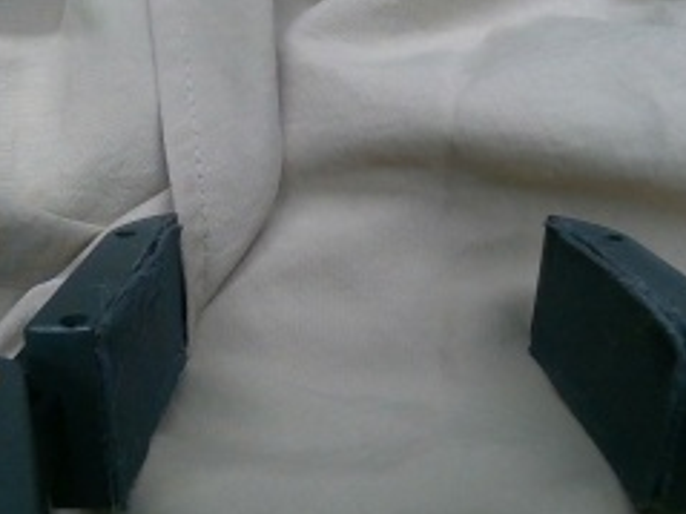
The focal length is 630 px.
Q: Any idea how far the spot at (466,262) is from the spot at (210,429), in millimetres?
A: ~55 mm
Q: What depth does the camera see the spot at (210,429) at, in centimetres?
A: ~9.8 cm
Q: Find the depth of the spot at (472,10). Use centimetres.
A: ~15.7 cm
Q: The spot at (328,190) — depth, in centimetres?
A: ~12.3 cm
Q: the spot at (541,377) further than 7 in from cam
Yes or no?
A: no
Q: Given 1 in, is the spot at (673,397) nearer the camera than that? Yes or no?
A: no
